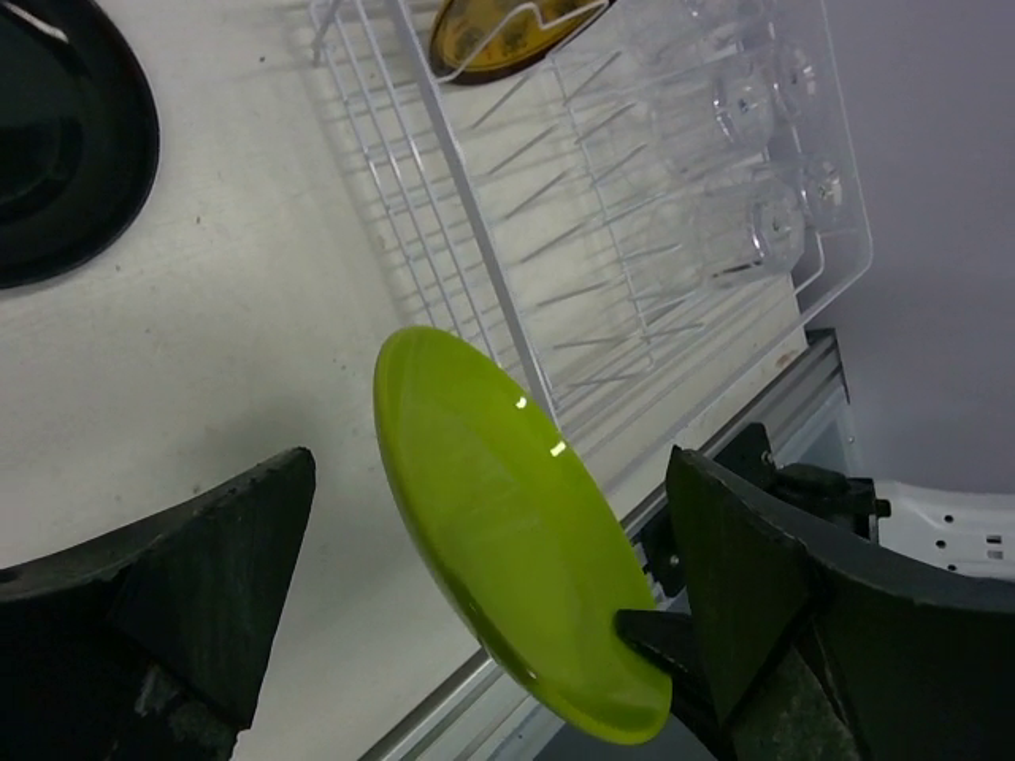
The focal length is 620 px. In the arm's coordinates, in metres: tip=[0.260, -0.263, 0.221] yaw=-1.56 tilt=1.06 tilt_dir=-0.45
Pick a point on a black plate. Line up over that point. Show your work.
Black plate: at (80, 122)
Spot straight below the gripper: (423, 478)
Offset right in the picture: about -0.071 m
Offset up in the picture: about 0.145 m
Picture right, in the arm's axes = (cos(yaw), sin(yaw)) = (cos(-1.56), sin(-1.56)) = (0.011, -1.000)
Picture up, in the arm's axes = (-sin(yaw), cos(yaw)) = (1.000, 0.011)
Move = offset right * picture right + offset up * picture up = -0.071 * (0.011, -1.000) + 0.145 * (1.000, 0.011) = (0.144, 0.073) m
Goal = tip + move = (0.260, -0.263) + (0.144, 0.073) = (0.404, -0.190) m
Length of the move = sqrt(0.144^2 + 0.073^2) = 0.161 m
Lined up already (within 0.02 m)? 0.161 >= 0.02, so no
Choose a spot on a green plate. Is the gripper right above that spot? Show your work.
Green plate: at (519, 538)
Spot straight below the gripper: (423, 478)
Offset right in the picture: about 0.051 m
Offset up in the picture: about -0.025 m
Picture right, in the arm's axes = (cos(yaw), sin(yaw)) = (cos(-1.56), sin(-1.56)) = (0.011, -1.000)
Picture up, in the arm's axes = (-sin(yaw), cos(yaw)) = (1.000, 0.011)
Move = offset right * picture right + offset up * picture up = 0.051 * (0.011, -1.000) + (-0.025) * (1.000, 0.011) = (-0.024, -0.051) m
Goal = tip + move = (0.260, -0.263) + (-0.024, -0.051) = (0.236, -0.314) m
Length of the move = sqrt((-0.024)^2 + (-0.051)^2) = 0.056 m
Lined up (within 0.02 m)? 0.056 >= 0.02, so no
